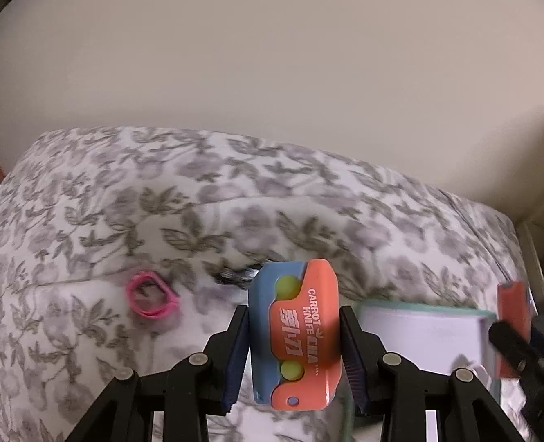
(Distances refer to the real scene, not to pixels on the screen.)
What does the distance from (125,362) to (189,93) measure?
428 millimetres

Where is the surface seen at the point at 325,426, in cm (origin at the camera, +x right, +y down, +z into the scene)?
(5.1, 20.7, 18.8)

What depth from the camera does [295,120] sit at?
40.6 centimetres

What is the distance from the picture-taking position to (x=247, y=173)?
0.38 metres

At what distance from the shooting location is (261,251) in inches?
11.92

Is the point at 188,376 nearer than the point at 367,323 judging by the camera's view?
Yes

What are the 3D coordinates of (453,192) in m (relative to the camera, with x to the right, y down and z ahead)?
(0.376, -0.071, 0.423)

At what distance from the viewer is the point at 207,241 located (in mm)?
303

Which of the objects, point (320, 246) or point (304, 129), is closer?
point (320, 246)

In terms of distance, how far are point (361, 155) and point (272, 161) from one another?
0.535 ft

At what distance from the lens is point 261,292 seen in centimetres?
10.8

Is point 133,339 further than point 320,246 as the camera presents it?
No

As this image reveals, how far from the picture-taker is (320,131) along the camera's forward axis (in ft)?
1.34

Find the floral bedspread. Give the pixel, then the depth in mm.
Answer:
(88, 233), 301 mm

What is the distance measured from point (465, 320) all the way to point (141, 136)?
25.11 inches

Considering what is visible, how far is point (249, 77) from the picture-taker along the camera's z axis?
1.201 ft

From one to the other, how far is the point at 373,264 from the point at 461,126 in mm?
307

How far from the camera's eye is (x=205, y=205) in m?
0.33

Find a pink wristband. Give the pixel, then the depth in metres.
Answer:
[152,301], 0.257 metres
